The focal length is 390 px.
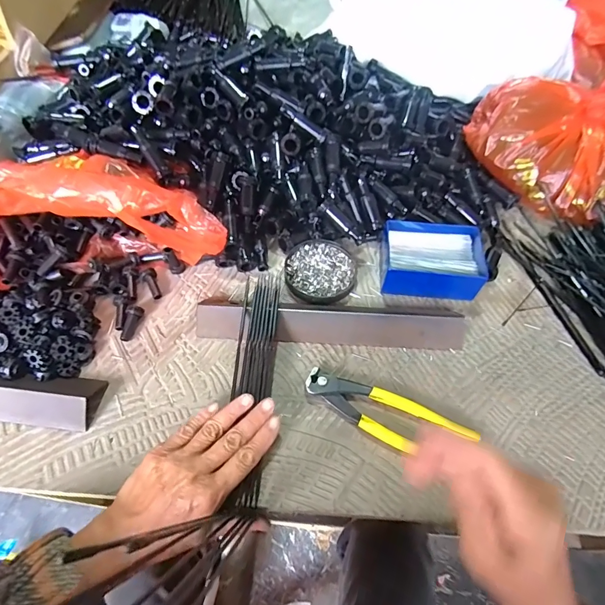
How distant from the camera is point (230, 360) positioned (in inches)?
15.85

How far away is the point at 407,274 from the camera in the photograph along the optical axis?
43.3 centimetres

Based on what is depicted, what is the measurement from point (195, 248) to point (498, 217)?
410mm

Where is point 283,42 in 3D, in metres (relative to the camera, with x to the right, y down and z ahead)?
(-0.027, -0.374, 0.558)

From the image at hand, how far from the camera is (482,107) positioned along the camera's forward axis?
0.563 metres

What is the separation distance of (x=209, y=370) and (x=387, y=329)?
0.618 feet

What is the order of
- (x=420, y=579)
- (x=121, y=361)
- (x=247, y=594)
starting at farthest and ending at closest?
(x=247, y=594)
(x=420, y=579)
(x=121, y=361)

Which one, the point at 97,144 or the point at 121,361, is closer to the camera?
the point at 121,361

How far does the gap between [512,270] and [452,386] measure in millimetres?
187

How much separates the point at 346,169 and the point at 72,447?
1.396ft

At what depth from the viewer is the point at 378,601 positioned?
0.460m

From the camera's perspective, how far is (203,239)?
383 mm

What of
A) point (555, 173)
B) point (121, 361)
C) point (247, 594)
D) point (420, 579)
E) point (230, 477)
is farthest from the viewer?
point (247, 594)

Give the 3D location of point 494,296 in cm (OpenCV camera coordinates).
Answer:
(22.8, -0.7, 45.9)

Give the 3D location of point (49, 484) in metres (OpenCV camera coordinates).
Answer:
(-0.221, 0.158, 0.337)

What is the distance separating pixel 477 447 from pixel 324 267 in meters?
0.280

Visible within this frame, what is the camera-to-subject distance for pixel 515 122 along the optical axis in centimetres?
50.2

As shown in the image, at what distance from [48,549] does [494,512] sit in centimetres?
30.1

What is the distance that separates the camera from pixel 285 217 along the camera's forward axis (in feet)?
1.588

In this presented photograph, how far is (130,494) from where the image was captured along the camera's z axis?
1.029ft

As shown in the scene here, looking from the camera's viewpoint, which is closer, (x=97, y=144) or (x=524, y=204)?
(x=97, y=144)

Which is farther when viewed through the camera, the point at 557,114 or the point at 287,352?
the point at 557,114

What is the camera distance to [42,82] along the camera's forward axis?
1.795ft
